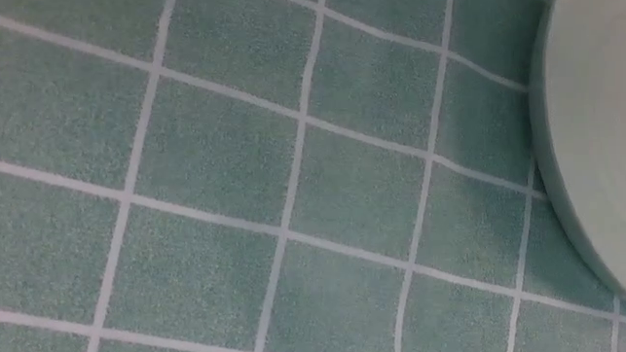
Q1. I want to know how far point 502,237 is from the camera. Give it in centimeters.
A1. About 30.7 cm

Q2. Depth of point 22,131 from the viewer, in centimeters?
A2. About 24.0 cm

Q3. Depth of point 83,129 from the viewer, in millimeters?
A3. About 247 mm

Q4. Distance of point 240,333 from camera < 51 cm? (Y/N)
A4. Y

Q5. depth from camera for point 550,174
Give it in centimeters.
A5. About 30.9 cm

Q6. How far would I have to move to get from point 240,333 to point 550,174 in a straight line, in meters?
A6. About 0.127 m

